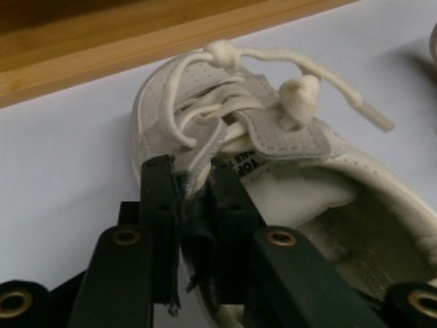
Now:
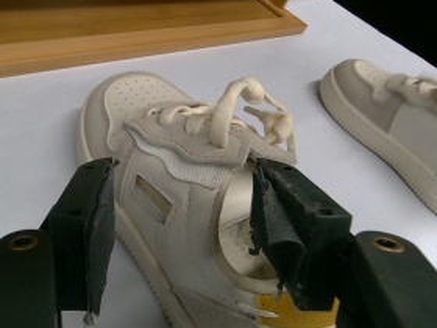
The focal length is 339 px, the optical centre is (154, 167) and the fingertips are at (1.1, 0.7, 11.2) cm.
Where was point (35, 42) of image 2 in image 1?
[130, 39]
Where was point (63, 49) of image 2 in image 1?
[156, 41]
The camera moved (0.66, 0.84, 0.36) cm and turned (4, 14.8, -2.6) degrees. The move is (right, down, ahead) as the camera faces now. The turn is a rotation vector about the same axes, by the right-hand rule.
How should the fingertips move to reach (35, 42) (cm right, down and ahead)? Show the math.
Match in image 1: (130, 39)
Lens distortion: small
Without the rotation = (130, 39) rotated by (-4, -14.8, 2.6) degrees = (46, 57)
Disparity in y = 57 - 42 = 15 px
Pixels from centre = 57 - 167 = -110 px
Depth = (focal length * move down - pixels from centre * move ahead) / disparity = (339 * 0.84 - (-110) * 0.36) / 15 = (284.76 - (-39.6)) / 15 = 324.36 / 15 = 21.6 cm
Right of the camera = (x - centre x) * depth / focal length = (35 - 154) * 21.6 / 339 = -7.6 cm
Down from the camera = (y - centre y) * depth / focal length = (42 - 167) * 21.6 / 339 = -8.0 cm
From the fingertips = (right, down, depth) - fingertips = (-7.6, -8.0, 21.6) - (1.1, 0.7, 11.2) = (-8.7, -8.7, 10.4) cm
If I closed now, would that point be between the fingertips? no
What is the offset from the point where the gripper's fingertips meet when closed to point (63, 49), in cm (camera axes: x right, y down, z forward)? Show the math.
Match in image 1: (156, 41)
Lens distortion: small, but there's too little parallax to triangulate reliably
Depth by eye ≈ 22.8 cm
Right of the camera = (x - centre x) * depth / focal length = (63 - 154) * 22.8 / 339 = -6.1 cm
Down from the camera = (y - centre y) * depth / focal length = (49 - 167) * 22.8 / 339 = -7.9 cm
From the fingertips = (right, down, depth) - fingertips = (-6.1, -7.9, 22.8) - (1.1, 0.7, 11.2) = (-7.2, -8.6, 11.6) cm
If I closed now, would that point be between the fingertips? no
